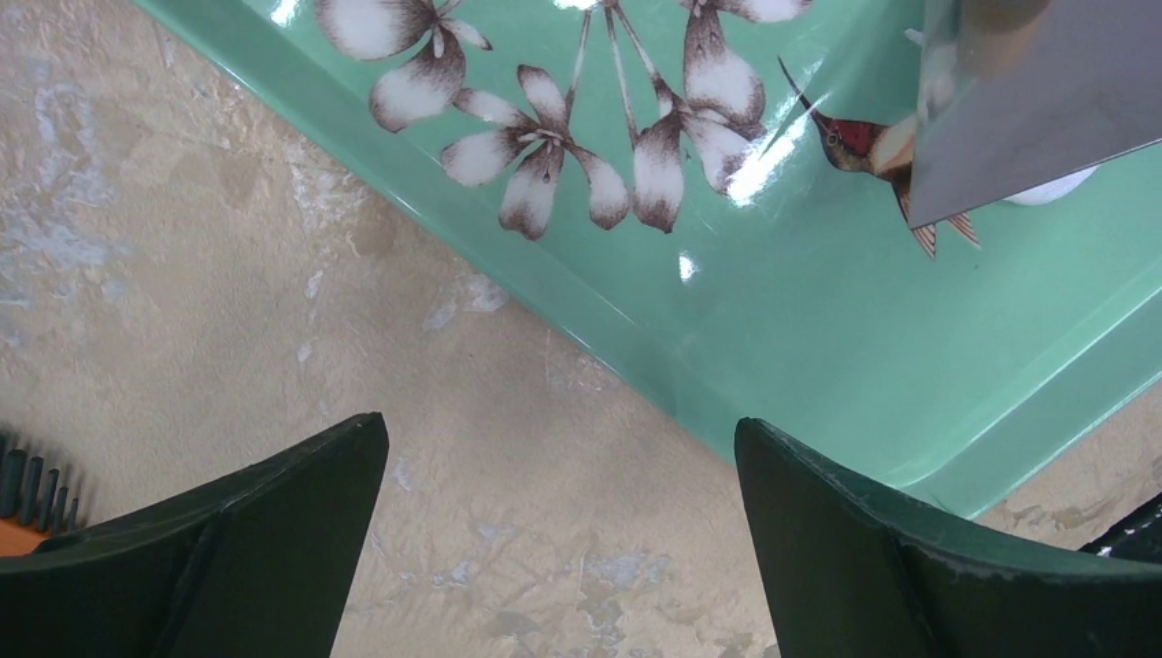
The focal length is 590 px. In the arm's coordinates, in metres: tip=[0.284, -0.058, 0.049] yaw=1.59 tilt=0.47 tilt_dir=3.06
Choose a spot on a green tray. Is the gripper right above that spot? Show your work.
Green tray: at (937, 366)
Going straight down, the gripper lands at: (557, 364)
Error right in the picture ≈ 0.128 m
Error up in the picture ≈ -0.004 m
Picture right, in the arm's axes = (cos(yaw), sin(yaw)) = (cos(1.59), sin(1.59)) = (-0.019, 1.000)
Picture up, in the arm's axes = (-sin(yaw), cos(yaw)) = (-1.000, -0.019)
Move = error right × picture right + error up × picture up = 0.128 × (-0.019, 1.000) + (-0.004) × (-1.000, -0.019) = (0.002, 0.128) m
New position = tip + move = (0.284, -0.058) + (0.002, 0.128) = (0.286, 0.070) m
Distance to move = √(0.002² + 0.128²) = 0.128 m
Lined up (within 0.02 m)? 0.128 ≥ 0.02, so no
